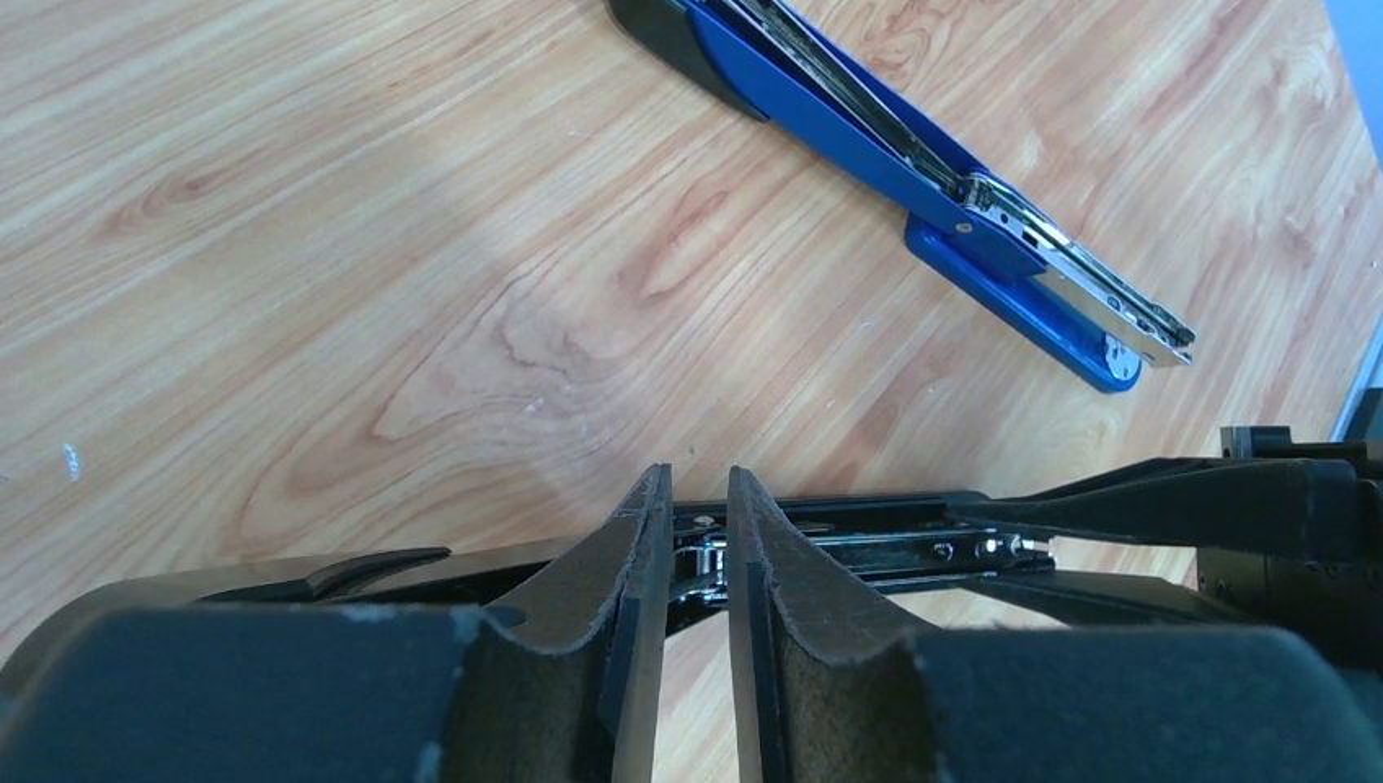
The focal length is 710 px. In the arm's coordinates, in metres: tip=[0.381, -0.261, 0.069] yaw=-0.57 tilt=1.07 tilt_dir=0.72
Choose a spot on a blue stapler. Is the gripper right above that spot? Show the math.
Blue stapler: at (741, 44)
Where the gripper would land: (601, 478)
Offset right in the image ≈ 0.028 m
Offset up in the image ≈ 0.125 m
Image right, in the arm's axes = (cos(yaw), sin(yaw)) = (cos(-0.57), sin(-0.57)) = (0.842, -0.540)
Image up, in the arm's axes = (-sin(yaw), cos(yaw)) = (0.540, 0.842)
Move = offset right · image right + offset up · image up = 0.028 · (0.842, -0.540) + 0.125 · (0.540, 0.842) = (0.091, 0.090) m
Goal = tip + move = (0.381, -0.261) + (0.091, 0.090) = (0.472, -0.171) m
Length of the move = √(0.091² + 0.090²) = 0.128 m
Lined up (within 0.02 m)? 0.128 ≥ 0.02, so no
